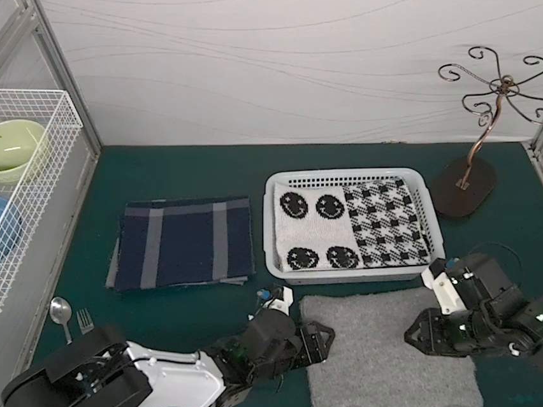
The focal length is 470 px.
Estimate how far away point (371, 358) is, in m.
0.840
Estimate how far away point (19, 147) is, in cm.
74.9
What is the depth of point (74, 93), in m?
1.097
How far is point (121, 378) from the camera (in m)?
0.460
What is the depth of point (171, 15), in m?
0.979
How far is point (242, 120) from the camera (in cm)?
117.6
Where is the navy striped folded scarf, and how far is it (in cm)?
(159, 242), 101.3 cm
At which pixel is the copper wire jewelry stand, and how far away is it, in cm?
(463, 187), 112.4 cm
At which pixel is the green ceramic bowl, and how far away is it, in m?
(2, 151), 0.746 m
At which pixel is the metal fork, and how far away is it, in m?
(85, 321), 0.919 m
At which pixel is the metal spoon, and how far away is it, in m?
(60, 309), 0.919 m
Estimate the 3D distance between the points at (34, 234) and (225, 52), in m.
0.572
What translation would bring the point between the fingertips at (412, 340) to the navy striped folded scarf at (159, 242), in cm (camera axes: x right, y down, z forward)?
-49.3, -13.5, 23.3
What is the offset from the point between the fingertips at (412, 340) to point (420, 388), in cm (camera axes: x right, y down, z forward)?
2.3, 9.3, 3.0
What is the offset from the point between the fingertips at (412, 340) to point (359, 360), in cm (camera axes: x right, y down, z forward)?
-8.1, 5.4, 5.7
